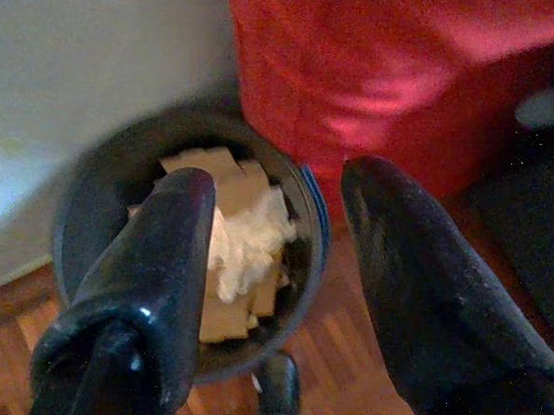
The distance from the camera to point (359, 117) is 31 centimeters.
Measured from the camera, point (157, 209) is 7 centimeters away.
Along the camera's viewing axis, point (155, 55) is 33 centimeters out.
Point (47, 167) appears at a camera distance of 40 centimeters.
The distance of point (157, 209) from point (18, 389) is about 83 centimeters.
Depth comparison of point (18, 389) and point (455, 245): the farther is point (18, 389).
